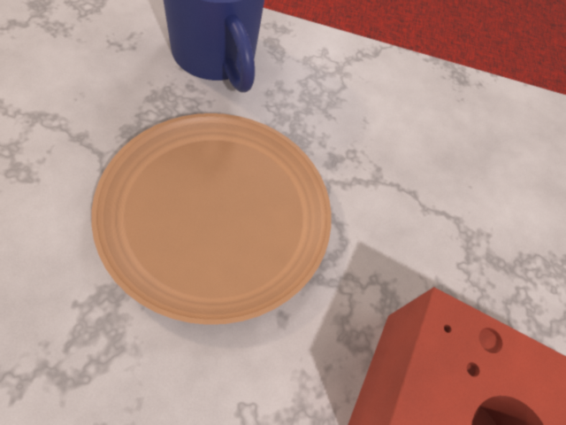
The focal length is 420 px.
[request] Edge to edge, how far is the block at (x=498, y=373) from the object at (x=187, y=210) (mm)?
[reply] 55
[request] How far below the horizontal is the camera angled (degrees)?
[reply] 61
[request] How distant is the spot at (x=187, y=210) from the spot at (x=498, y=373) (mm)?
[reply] 202
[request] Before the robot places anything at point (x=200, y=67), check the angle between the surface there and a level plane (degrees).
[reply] 87
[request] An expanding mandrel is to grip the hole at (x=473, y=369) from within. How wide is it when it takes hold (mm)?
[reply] 7
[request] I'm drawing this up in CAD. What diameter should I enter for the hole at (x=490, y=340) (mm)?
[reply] 12
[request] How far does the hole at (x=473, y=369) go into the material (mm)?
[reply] 5
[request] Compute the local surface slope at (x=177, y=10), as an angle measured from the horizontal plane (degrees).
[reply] 88
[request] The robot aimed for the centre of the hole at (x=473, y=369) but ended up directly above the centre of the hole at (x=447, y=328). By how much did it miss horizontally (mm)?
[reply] 21
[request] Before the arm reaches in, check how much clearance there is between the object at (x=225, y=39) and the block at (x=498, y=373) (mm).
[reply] 179
